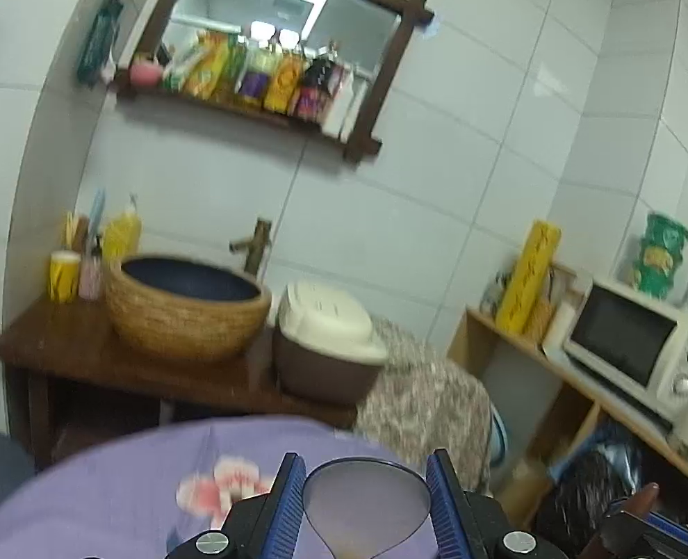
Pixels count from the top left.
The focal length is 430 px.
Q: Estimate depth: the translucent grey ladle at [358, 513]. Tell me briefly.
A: I'd estimate 10.5 centimetres.
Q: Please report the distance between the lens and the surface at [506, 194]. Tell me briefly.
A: It's 136.9 centimetres away.
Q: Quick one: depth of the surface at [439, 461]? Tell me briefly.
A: Roughly 10.4 centimetres.
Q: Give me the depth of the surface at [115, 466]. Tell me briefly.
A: It's 46.0 centimetres away.
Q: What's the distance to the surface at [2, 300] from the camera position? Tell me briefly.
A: I'd estimate 66.4 centimetres.
